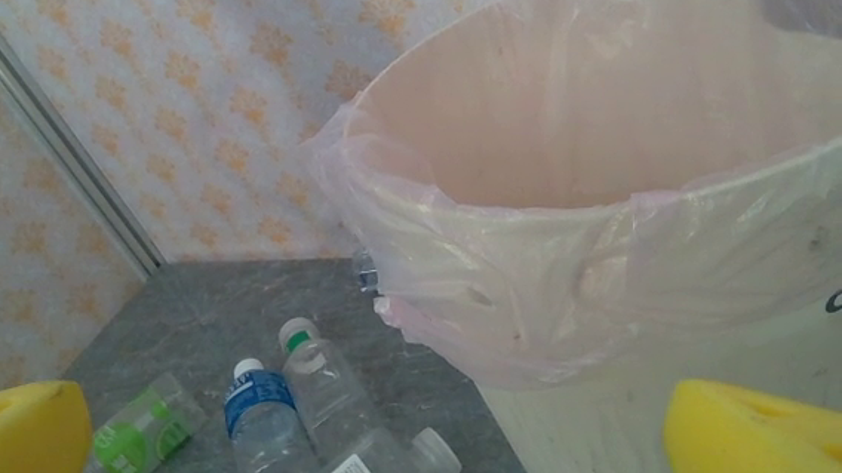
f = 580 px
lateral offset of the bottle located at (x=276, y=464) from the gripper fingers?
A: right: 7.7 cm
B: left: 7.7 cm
B: left: 7.7 cm
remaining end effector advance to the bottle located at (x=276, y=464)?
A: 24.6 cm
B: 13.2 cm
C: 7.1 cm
A: 24.6 cm
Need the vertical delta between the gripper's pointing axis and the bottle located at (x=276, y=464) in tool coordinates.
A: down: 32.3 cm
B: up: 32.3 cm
A: down: 32.3 cm
